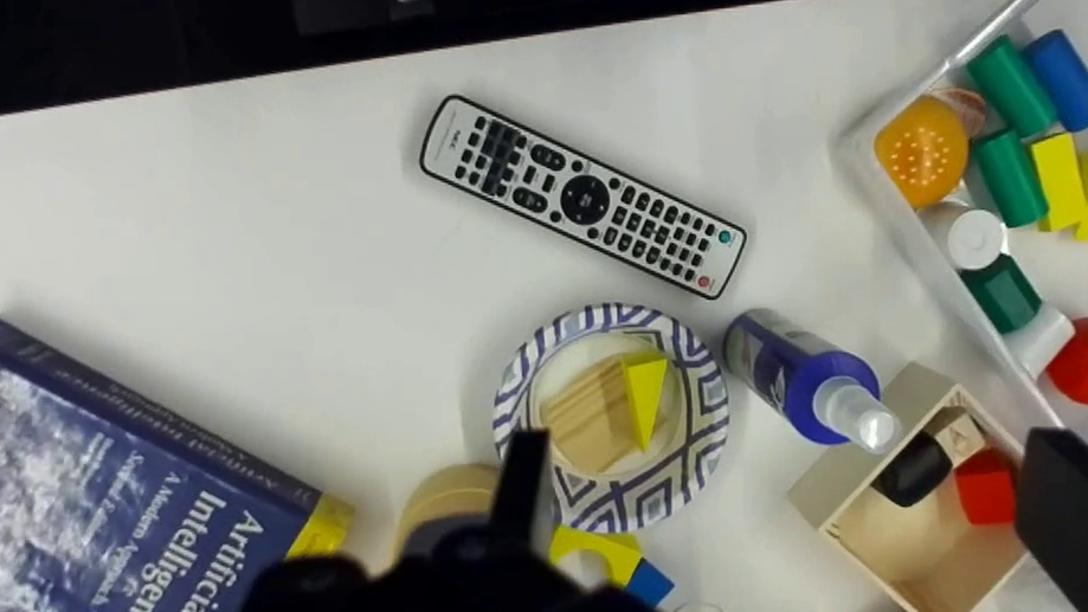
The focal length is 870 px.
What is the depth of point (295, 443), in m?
0.556
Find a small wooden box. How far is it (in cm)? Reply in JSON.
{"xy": [926, 526], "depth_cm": 64.3}
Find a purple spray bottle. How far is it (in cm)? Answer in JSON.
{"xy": [796, 373], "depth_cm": 46.7}
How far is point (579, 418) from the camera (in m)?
0.574
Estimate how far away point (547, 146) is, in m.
0.529
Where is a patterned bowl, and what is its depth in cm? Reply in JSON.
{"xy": [612, 319], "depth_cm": 54.6}
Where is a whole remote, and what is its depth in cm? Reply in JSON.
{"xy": [585, 197], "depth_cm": 54.0}
